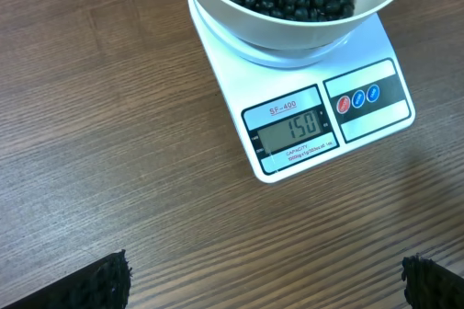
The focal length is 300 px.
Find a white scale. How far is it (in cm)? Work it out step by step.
Position in the image: (320, 100)
Edge pixels: (223, 94), (384, 30)
Apparent size = sqrt((384 - 223)**2 + (94 - 30)**2) = 173 px
Real size ~ 14.9 cm
Depth = focal length * real size / apparent size = 300 * 14.9 / 173 = 25.8 cm
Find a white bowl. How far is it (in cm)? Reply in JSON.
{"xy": [275, 33], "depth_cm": 17.3}
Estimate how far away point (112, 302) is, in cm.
8.6
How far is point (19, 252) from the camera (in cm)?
22.1
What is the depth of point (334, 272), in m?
0.252
